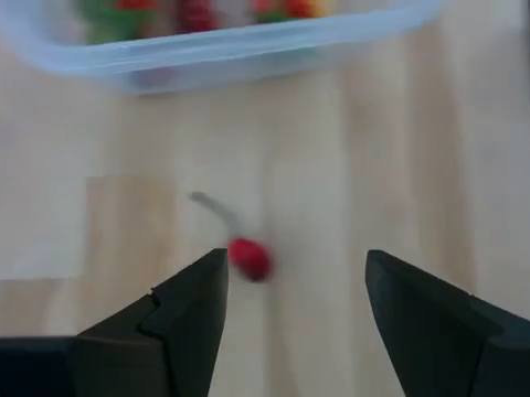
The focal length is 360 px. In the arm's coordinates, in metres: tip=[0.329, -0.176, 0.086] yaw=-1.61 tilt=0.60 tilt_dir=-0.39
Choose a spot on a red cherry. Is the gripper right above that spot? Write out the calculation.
Red cherry: at (248, 257)
Going straight down, the gripper lands at: (257, 269)
Error right in the image ~ -0.004 m
Error up in the image ~ 0.006 m
Image right, in the arm's axes = (cos(yaw), sin(yaw)) = (cos(-1.61), sin(-1.61)) = (-0.039, -0.999)
Image up, in the arm's axes = (-sin(yaw), cos(yaw)) = (0.999, -0.039)
Move = error right * image right + error up * image up = -0.004 * (-0.039, -0.999) + 0.006 * (0.999, -0.039) = (0.006, 0.004) m
Target = tip + move = (0.329, -0.176) + (0.006, 0.004) = (0.335, -0.172) m
Length of the move = sqrt(0.006**2 + 0.004**2) = 0.007 m
Lined up (within 0.02 m)? 0.007 < 0.02, so yes
